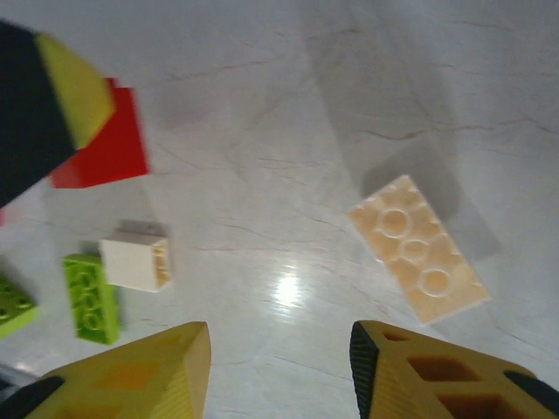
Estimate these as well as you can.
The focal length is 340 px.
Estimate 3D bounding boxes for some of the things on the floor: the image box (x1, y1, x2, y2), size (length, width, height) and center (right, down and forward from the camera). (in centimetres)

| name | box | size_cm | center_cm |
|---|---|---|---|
| beige toy brick | [100, 231, 170, 292] | [4.1, 3.3, 1.6] | [-8.9, 3.1, 21.7] |

